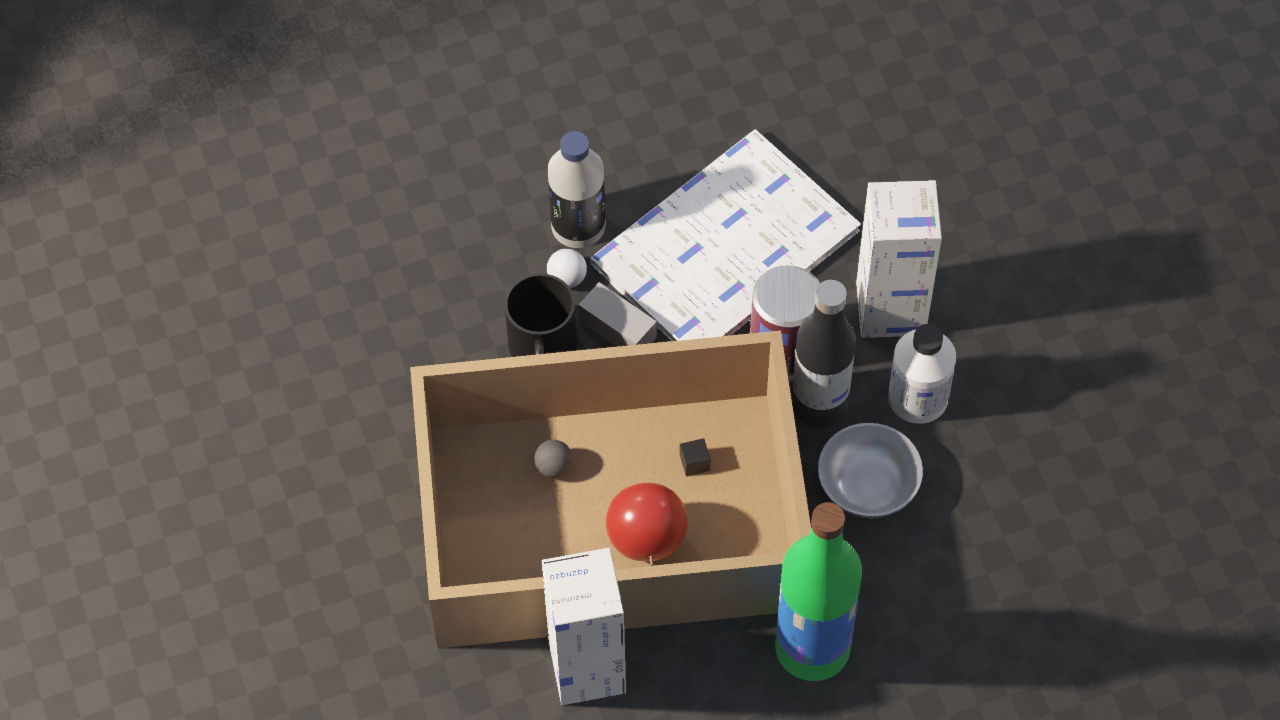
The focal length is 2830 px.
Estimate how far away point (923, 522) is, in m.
2.928
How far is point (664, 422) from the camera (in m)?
2.983
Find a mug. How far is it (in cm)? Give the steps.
Location: (540, 316)
Edge pixels: (506, 316), (574, 310)
Span in the image = sqrt((574 - 506)**2 + (316 - 310)**2) = 68 px
Real span ~ 7.2 cm
Distance = focal length * real span / span in the image = 2830 * 7.2 / 68 = 299.6 cm
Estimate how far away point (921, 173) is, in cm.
313.3
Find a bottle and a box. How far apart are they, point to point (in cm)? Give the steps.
Bottle: at (576, 192), depth ~ 299.0 cm
Box: at (898, 257), depth ~ 288.8 cm
Gap in the image plane ~ 33.8 cm
Depth gap = 299.0 - 288.8 = 10.2 cm
Distance = sqrt(gap in the image plane**2 + depth gap**2) = sqrt(33.8**2 + 10.2**2) = 35.3 cm
